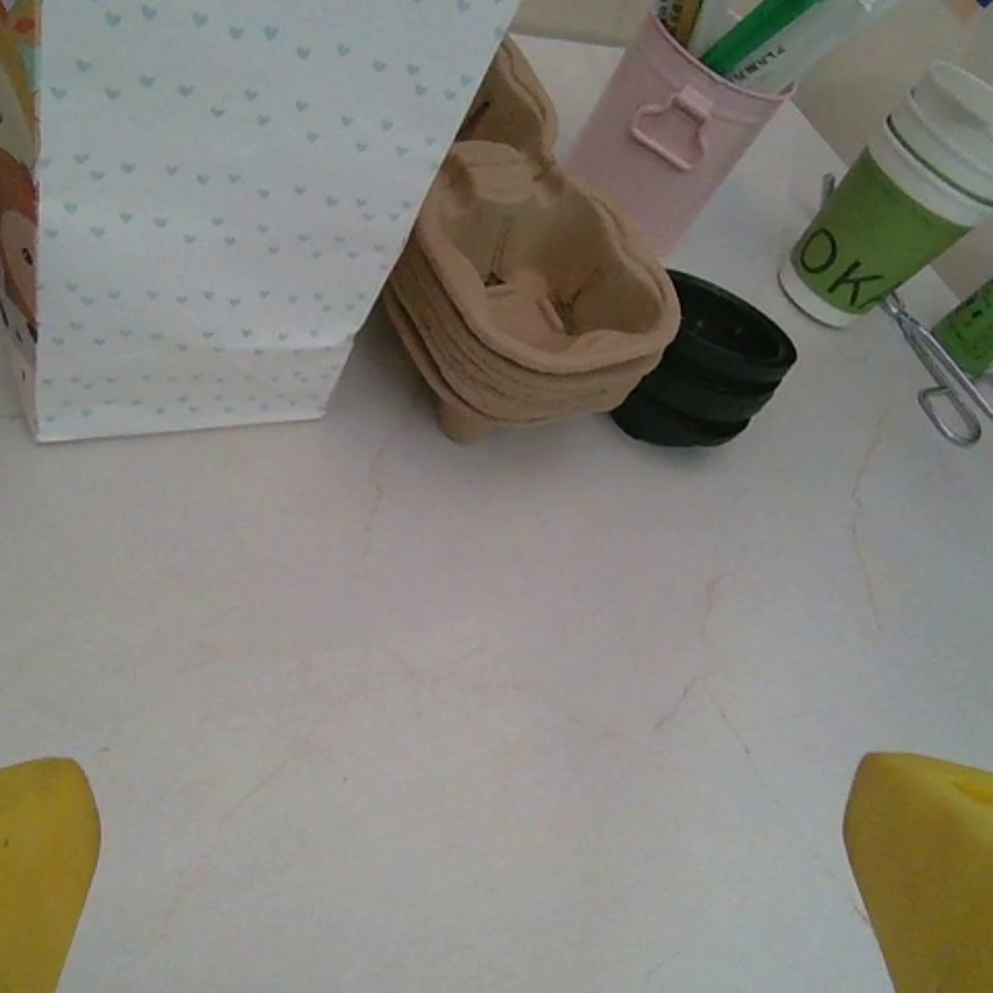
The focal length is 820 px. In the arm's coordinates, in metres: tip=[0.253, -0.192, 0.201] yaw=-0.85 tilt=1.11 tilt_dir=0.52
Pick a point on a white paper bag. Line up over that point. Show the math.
White paper bag: pixel (209, 170)
Spot straight below the gripper: (225, 966)
Error right in the image ≈ -0.053 m
Error up in the image ≈ 0.178 m
Image right, in the arm's axes = (cos(yaw), sin(yaw)) = (cos(-0.85), sin(-0.85)) = (0.660, -0.751)
Image up, in the arm's axes = (-sin(yaw), cos(yaw)) = (0.751, 0.660)
Move = error right × image right + error up × image up = -0.053 × (0.660, -0.751) + 0.178 × (0.751, 0.660) = (0.099, 0.157) m
New position = tip + move = (0.253, -0.192) + (0.099, 0.157) = (0.352, -0.035) m
Distance to move = √(0.099² + 0.157²) = 0.186 m
Lined up before the move (within 0.02 m)? 0.186 ≥ 0.02, so no
